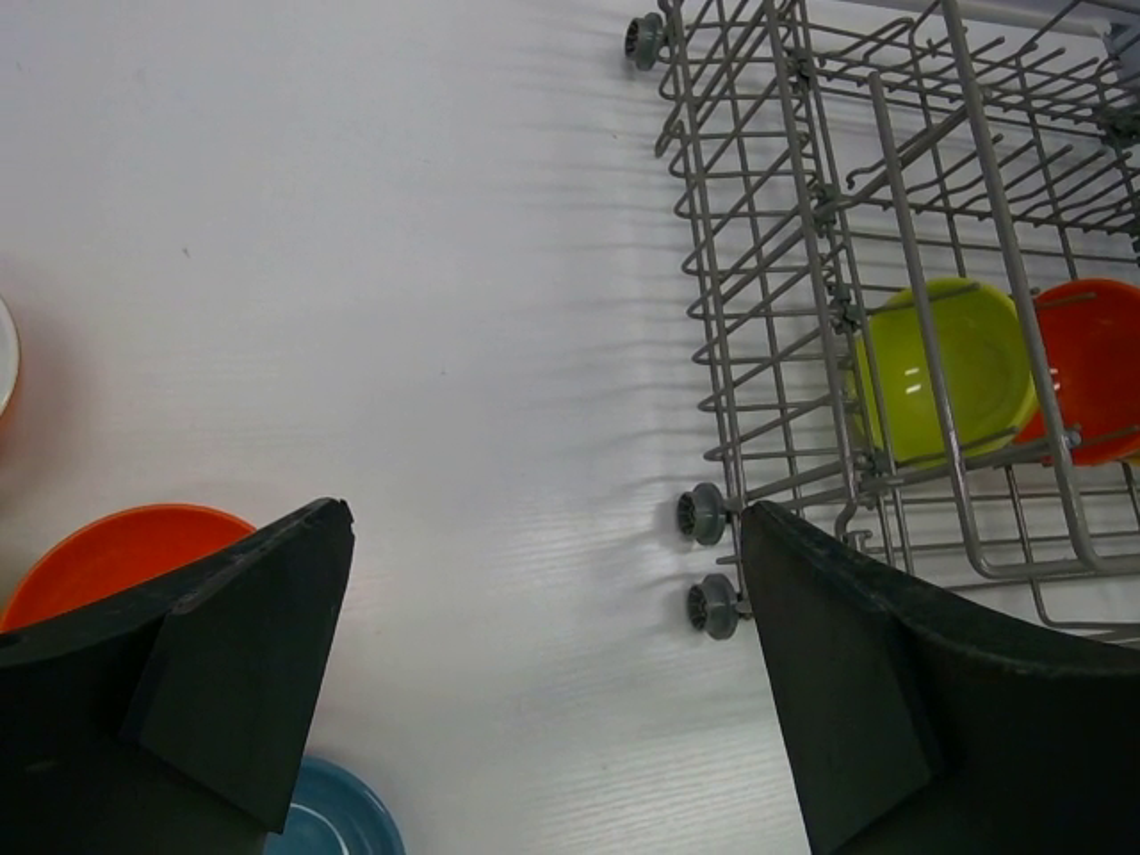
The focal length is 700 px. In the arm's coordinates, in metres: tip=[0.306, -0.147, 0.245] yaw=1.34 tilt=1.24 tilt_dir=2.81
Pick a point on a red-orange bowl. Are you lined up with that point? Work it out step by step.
Red-orange bowl: at (129, 547)
Going straight down, the gripper lands at: (438, 612)
Gap right in the picture ~ -0.137 m
Gap up in the picture ~ 0.021 m
Picture right, in the arm's axes = (cos(yaw), sin(yaw)) = (cos(1.34), sin(1.34)) = (0.229, 0.973)
Picture up, in the arm's axes = (-sin(yaw), cos(yaw)) = (-0.973, 0.229)
Move = gap right * picture right + gap up * picture up = -0.137 * (0.229, 0.973) + 0.021 * (-0.973, 0.229) = (-0.052, -0.128) m
New position = tip + move = (0.306, -0.147) + (-0.052, -0.128) = (0.254, -0.275) m
Distance to move = sqrt((-0.052)**2 + (-0.128)**2) = 0.138 m
Lined up (within 0.02 m)? 0.138 >= 0.02, so no
